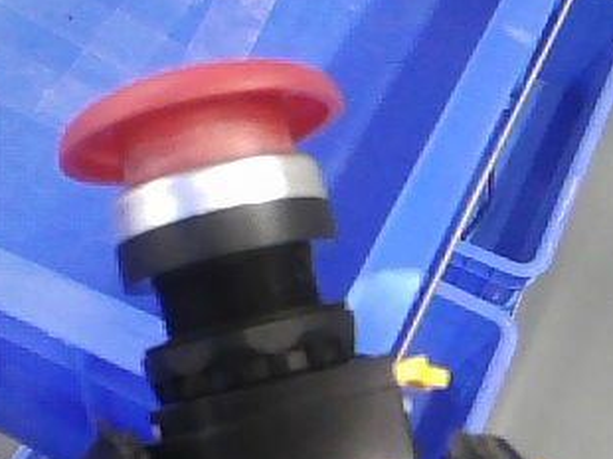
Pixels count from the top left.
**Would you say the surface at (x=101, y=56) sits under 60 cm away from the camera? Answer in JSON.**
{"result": true}

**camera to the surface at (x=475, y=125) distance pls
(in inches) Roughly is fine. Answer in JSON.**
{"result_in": 11}

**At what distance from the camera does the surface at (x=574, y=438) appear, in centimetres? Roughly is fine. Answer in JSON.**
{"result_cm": 109}

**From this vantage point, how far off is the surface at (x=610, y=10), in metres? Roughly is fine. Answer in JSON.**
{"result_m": 1.12}

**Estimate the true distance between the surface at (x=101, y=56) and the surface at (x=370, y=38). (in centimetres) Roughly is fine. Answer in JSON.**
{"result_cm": 14}

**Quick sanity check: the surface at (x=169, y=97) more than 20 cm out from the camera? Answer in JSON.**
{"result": false}

